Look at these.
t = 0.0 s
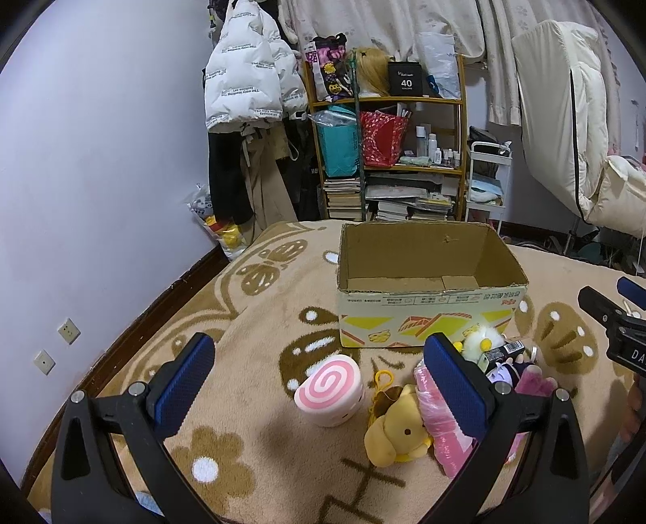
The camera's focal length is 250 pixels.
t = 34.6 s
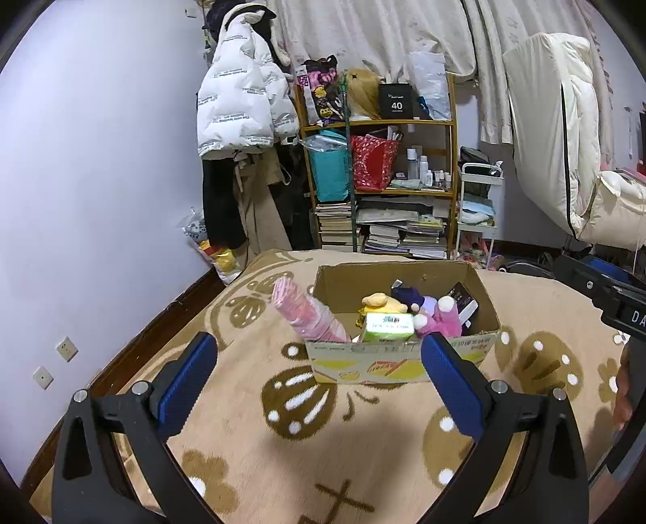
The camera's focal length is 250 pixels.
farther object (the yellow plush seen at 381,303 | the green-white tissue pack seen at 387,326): the yellow plush
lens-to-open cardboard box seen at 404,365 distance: 28.2 cm
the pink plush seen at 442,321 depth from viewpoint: 25.9 cm
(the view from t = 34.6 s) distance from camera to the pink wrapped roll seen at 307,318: 25.6 cm
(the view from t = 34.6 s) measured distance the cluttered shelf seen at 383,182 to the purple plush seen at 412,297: 85.0 cm
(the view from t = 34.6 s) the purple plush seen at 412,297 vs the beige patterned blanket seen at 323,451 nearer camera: the beige patterned blanket
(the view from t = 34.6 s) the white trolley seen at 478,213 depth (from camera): 94.0 cm
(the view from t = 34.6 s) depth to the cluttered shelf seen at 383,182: 106.7 cm
